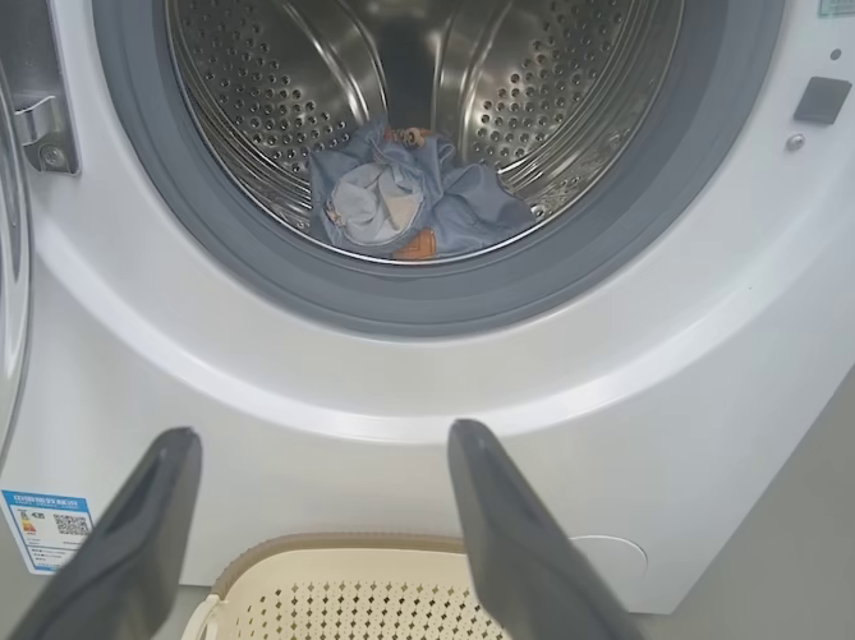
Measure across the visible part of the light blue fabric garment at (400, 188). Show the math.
Real size ≈ 14.6 cm
Edges: (312, 190), (501, 187)
Size in pixels = sqrt((501 - 312)^2 + (190 - 187)^2) = 189 px
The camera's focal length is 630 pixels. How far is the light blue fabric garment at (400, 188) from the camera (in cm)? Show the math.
Distance from the camera = focal length * real size / size in pixels = 630 * 14.6 / 189 = 48.7 cm
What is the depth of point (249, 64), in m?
0.58
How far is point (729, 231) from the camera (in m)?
0.34
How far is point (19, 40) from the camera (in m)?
0.28
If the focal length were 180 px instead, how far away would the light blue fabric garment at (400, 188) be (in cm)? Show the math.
Distance from the camera = focal length * real size / size in pixels = 180 * 14.6 / 189 = 13.9 cm
